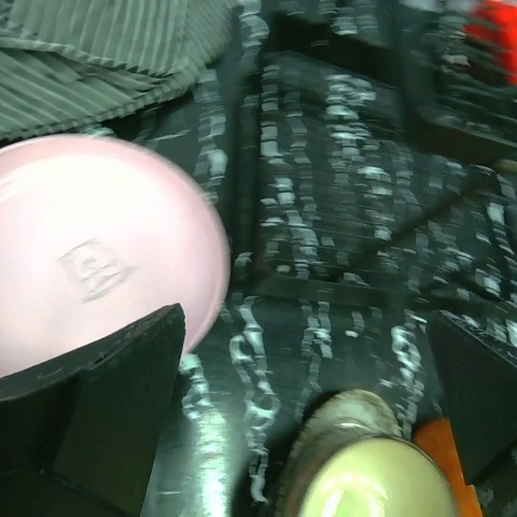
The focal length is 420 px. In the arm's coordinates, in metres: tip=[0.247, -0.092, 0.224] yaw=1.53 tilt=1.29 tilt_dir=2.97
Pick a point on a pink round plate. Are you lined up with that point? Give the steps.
Pink round plate: at (93, 234)
Going straight down, the gripper lands at: (197, 380)
Error right in the picture: about -0.094 m
Error up in the picture: about 0.105 m
Picture right, in the arm's axes = (cos(yaw), sin(yaw)) = (cos(1.53), sin(1.53)) = (0.041, 0.999)
Picture up, in the arm's axes = (-sin(yaw), cos(yaw)) = (-0.999, 0.041)
Move = error right * picture right + error up * picture up = -0.094 * (0.041, 0.999) + 0.105 * (-0.999, 0.041) = (-0.109, -0.090) m
New position = tip + move = (0.247, -0.092) + (-0.109, -0.090) = (0.138, -0.182) m
Length of the move = sqrt((-0.109)^2 + (-0.090)^2) = 0.141 m
Lined up (within 0.02 m)? 0.141 >= 0.02, so no
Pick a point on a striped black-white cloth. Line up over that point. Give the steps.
Striped black-white cloth: at (57, 65)
Going straight down, the gripper lands at: (197, 380)
Error right in the picture: about -0.142 m
Error up in the picture: about 0.224 m
Picture right, in the arm's axes = (cos(yaw), sin(yaw)) = (cos(1.53), sin(1.53)) = (0.041, 0.999)
Picture up, in the arm's axes = (-sin(yaw), cos(yaw)) = (-0.999, 0.041)
Move = error right * picture right + error up * picture up = -0.142 * (0.041, 0.999) + 0.224 * (-0.999, 0.041) = (-0.230, -0.133) m
New position = tip + move = (0.247, -0.092) + (-0.230, -0.133) = (0.017, -0.225) m
Length of the move = sqrt((-0.230)^2 + (-0.133)^2) = 0.266 m
Lined up before the move (within 0.02 m)? 0.266 >= 0.02, so no
